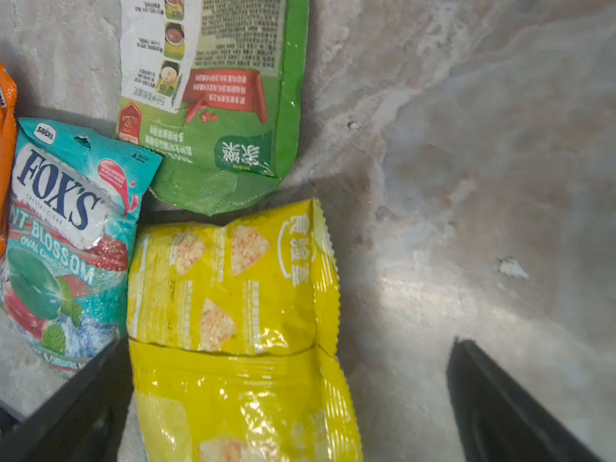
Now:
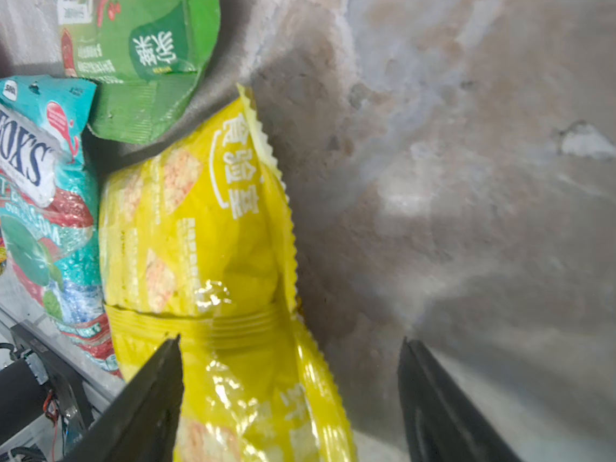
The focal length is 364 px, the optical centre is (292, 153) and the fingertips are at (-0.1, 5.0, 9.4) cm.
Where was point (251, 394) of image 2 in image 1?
[291, 416]
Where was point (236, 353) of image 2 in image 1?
[283, 384]
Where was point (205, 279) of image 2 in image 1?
[263, 327]
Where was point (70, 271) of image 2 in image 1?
[92, 308]
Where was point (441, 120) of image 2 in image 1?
[434, 240]
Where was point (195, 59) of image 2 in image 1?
[274, 168]
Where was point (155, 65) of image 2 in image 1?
[236, 163]
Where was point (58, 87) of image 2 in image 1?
[116, 148]
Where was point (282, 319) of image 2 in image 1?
[316, 360]
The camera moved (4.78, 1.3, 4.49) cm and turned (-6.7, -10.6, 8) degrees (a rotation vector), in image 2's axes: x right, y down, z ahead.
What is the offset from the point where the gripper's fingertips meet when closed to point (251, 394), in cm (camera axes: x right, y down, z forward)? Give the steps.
Same point in image 1: (291, 416)
Lens distortion: small
Corrected for the turn = (291, 416) rotated by (6.7, 10.6, -8) degrees = (389, 355)
Parallax in x = 389 - 251 = 138 px
Pixels from centre = 389 - 292 = 97 px
Depth = (focal length × move right - pixels from centre × move ahead) / parallax = (364 × 4.78 - 97 × 4.49) / 138 = (1739.92 - 435.53) / 138 = 1304.39 / 138 = 9.5 cm
Right of the camera ≈ -1.0 cm
Down from the camera ≈ 6.0 cm
From the fingertips = (right, down, depth) - fingertips = (-1.0, 6.0, 9.5) - (-0.1, 5.0, 9.4) = (-0.9, 1.0, 0.1) cm
Between the fingers? yes
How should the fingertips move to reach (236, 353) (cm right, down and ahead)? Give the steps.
Same point in image 1: (283, 384)
Lens distortion: small
Corrected for the turn = (283, 384) rotated by (6.7, 10.6, -8) degrees = (377, 327)
Parallax in x = 377 - 236 = 141 px
Pixels from centre = 377 - 292 = 85 px
Depth = (focal length × move right - pixels from centre × move ahead) / parallax = (364 × 4.78 - 85 × 4.49) / 141 = (1739.92 - 381.65) / 141 = 1358.27 / 141 = 9.6 cm
Right of the camera ≈ -1.5 cm
Down from the camera ≈ 5.0 cm
From the fingertips = (right, down, depth) - fingertips = (-1.5, 5.0, 9.6) - (-0.1, 5.0, 9.4) = (-1.4, 0.0, 0.2) cm
Between the fingers? yes
